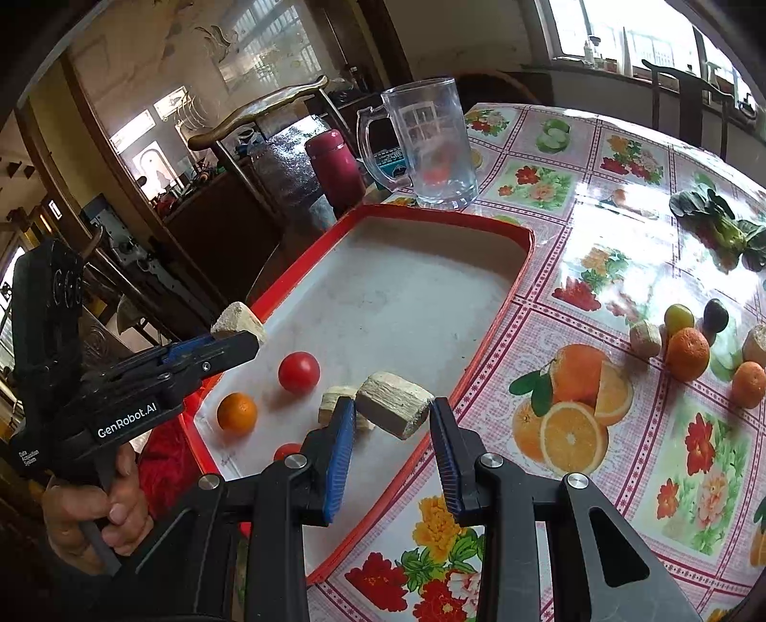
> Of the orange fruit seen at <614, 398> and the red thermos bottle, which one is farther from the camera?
The red thermos bottle sits farther back.
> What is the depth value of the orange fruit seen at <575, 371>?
About 16.6 cm from the camera.
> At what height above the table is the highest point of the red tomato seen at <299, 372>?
Its top is 2.7 cm up.
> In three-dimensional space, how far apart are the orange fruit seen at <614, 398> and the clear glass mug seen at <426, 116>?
That's roughly 29.5 cm.
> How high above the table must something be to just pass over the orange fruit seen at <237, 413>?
It reaches 3.0 cm.
